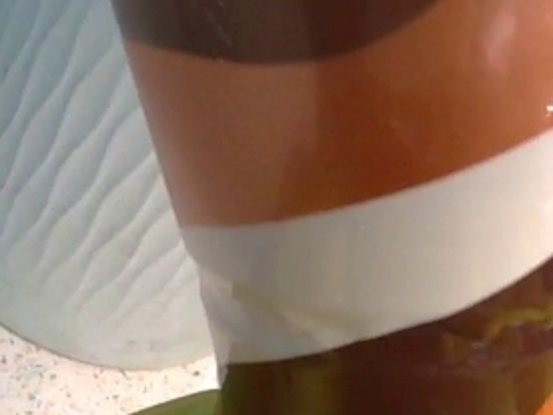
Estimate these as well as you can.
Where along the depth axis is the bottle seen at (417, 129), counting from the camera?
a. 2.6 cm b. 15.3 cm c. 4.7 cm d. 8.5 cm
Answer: c
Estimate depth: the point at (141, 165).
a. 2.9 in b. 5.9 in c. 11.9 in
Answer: c
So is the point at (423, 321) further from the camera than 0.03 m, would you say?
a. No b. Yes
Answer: b
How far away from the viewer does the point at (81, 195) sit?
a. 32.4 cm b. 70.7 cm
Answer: a
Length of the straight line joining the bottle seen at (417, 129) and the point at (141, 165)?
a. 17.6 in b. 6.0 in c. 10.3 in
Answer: c
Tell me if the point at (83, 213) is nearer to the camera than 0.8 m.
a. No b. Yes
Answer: b
